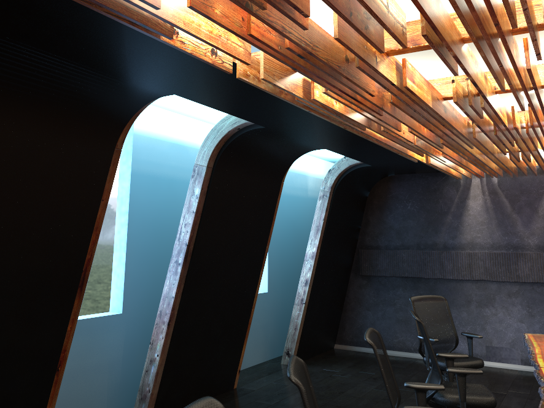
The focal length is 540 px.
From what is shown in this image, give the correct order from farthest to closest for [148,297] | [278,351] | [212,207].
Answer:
[278,351] → [148,297] → [212,207]

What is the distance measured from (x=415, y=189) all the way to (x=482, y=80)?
19.6ft

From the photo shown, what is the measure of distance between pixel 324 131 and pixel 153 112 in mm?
2355

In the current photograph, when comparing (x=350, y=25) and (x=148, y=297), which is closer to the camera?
(x=350, y=25)

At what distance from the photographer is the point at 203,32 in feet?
9.07

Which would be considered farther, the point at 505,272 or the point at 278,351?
the point at 278,351

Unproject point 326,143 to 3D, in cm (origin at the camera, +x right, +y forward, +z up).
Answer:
(66, 651, 73)

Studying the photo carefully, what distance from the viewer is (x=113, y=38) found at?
3.08 metres

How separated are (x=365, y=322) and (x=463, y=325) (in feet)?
5.40

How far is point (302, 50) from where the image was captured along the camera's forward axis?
3.02 meters

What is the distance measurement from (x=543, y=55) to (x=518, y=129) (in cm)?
72

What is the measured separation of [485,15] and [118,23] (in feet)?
6.47

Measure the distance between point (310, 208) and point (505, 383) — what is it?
14.4 ft

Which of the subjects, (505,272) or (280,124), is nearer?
(280,124)

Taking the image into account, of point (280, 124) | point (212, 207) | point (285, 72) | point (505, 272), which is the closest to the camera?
point (285, 72)

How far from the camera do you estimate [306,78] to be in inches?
158

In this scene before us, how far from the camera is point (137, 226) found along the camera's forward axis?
21.5 feet

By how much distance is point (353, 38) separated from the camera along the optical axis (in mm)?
2962

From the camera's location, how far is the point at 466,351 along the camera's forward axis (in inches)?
361

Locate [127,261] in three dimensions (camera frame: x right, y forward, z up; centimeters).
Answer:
(-169, 642, -66)

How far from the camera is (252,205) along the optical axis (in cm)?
675

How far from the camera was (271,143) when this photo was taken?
6.30 m

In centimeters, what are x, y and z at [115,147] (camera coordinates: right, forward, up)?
(-136, 464, 49)
